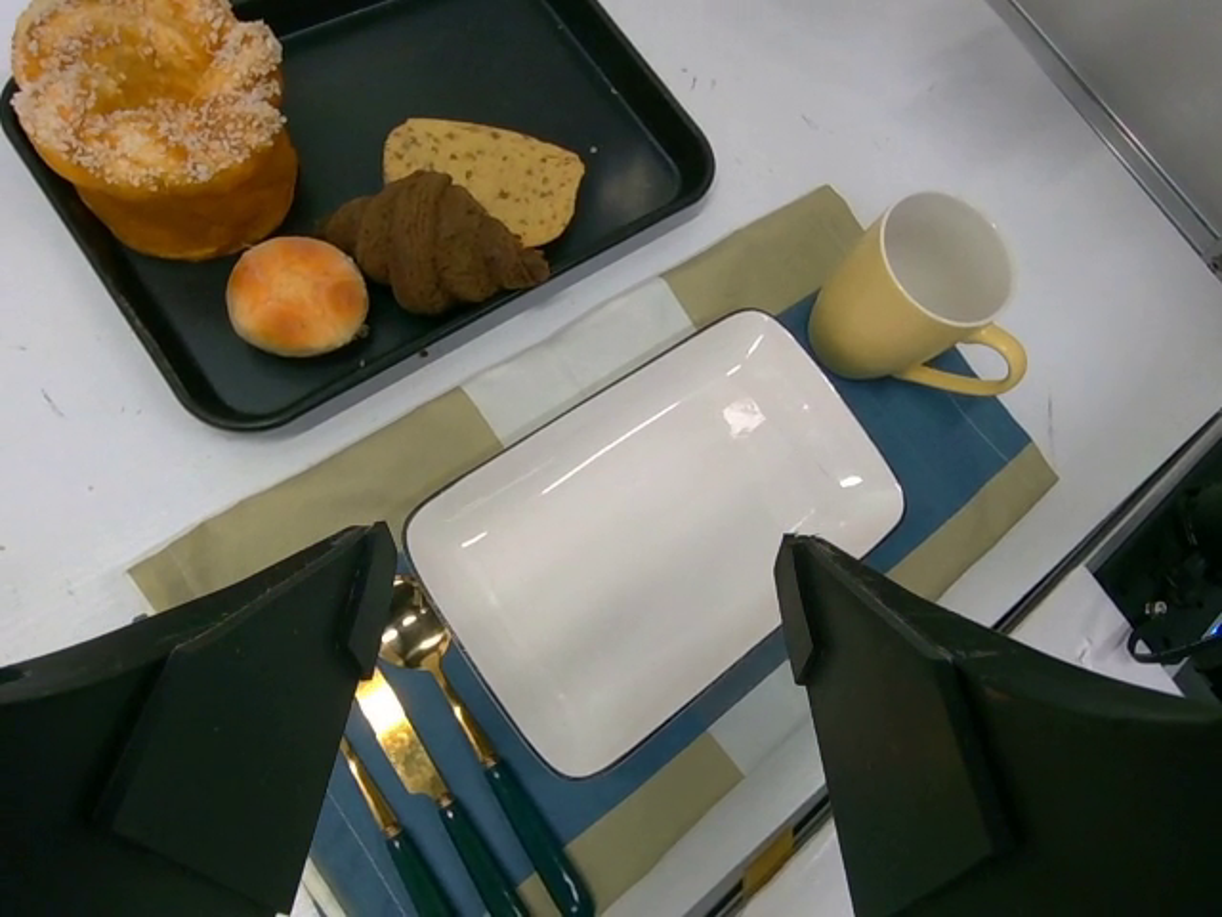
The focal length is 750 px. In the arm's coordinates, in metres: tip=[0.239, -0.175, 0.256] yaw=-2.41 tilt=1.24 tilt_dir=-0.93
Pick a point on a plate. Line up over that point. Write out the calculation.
Plate: at (650, 535)
Going straight down, the gripper lands at: (490, 655)
Gap right in the image ≈ 0.079 m
Gap up in the image ≈ 0.063 m
Image right, in the arm's axes = (cos(yaw), sin(yaw)) = (cos(-2.41), sin(-2.41)) = (-0.744, -0.668)
Image up, in the arm's axes = (-sin(yaw), cos(yaw)) = (0.668, -0.744)
Move = gap right × image right + gap up × image up = 0.079 × (-0.744, -0.668) + 0.063 × (0.668, -0.744) = (-0.017, -0.100) m
New position = tip + move = (0.239, -0.175) + (-0.017, -0.100) = (0.222, -0.275) m
Length of the move = √((-0.017)² + (-0.100)²) = 0.101 m
Lined up to begin with (within 0.02 m)? 0.101 ≥ 0.02, so no
